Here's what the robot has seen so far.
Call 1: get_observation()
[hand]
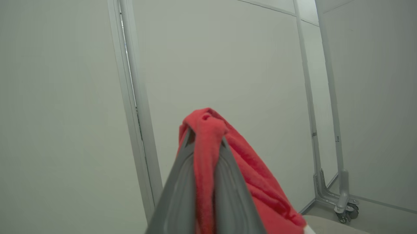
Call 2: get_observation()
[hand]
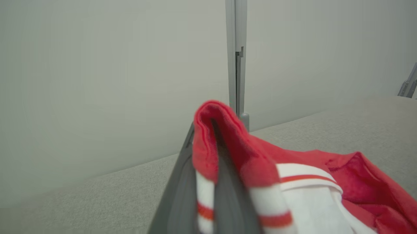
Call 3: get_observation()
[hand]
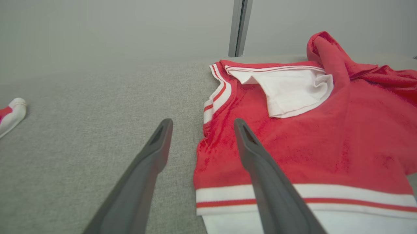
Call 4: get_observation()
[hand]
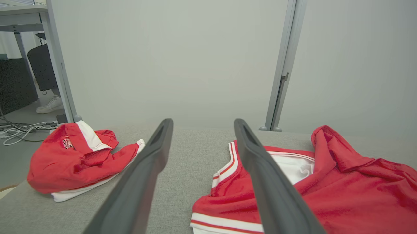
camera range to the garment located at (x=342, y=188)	257 mm.
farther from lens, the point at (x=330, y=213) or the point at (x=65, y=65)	The point at (x=65, y=65).
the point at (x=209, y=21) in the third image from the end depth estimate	430 mm.
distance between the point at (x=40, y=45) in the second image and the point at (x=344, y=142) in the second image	714 mm.
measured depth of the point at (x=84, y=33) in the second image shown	374 mm.
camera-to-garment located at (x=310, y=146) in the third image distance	135 mm.
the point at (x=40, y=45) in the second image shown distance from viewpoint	371 mm.
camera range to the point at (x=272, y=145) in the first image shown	778 mm.
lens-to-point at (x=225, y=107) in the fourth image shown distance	747 mm.
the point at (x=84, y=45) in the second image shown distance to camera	384 mm.
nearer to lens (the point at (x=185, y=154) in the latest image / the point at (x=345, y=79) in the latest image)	The point at (x=185, y=154) in the latest image.
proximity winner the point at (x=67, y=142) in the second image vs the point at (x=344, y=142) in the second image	The point at (x=344, y=142) in the second image.
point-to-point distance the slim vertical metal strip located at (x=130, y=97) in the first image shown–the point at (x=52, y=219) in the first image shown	348 mm.
